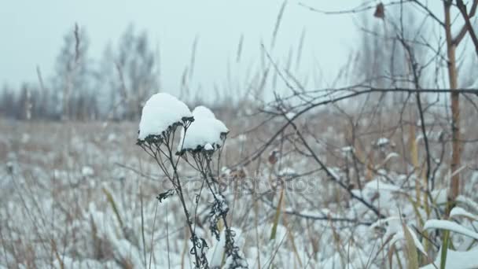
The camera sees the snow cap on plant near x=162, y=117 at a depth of 65.3 cm.
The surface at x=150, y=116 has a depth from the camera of 65.7 cm.
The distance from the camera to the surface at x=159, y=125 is 64.4 cm.
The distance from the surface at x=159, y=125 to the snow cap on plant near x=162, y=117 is 1.5 cm.
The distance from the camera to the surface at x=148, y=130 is 64.0 cm.
